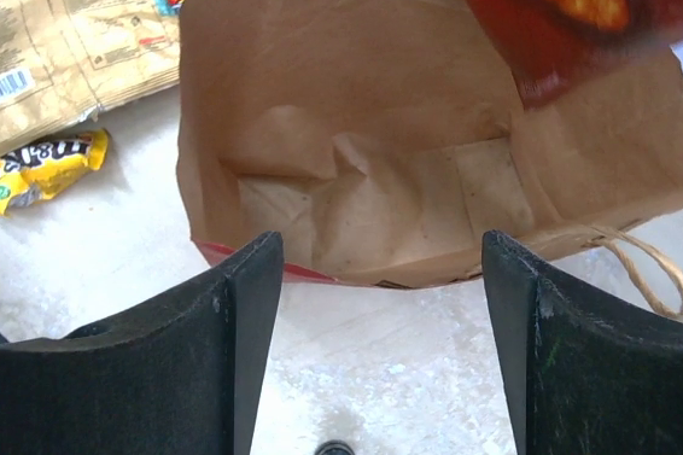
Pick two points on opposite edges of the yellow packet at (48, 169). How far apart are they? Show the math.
Real span ≈ 5.1 cm
Opposite edges: (39, 141), (56, 194)
Span in pixels = √((56 - 39)² + (194 - 141)²) = 56 px
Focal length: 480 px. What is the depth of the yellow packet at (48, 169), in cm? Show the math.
Distance = focal length × real span / span in pixels = 480 × 5.1 / 56 = 43.7 cm
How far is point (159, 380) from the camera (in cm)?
6.9
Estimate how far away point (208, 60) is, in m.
0.28
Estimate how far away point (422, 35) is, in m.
0.38
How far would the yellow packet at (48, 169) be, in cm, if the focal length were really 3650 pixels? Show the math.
Distance = focal length × real span / span in pixels = 3650 × 5.1 / 56 = 332.4 cm
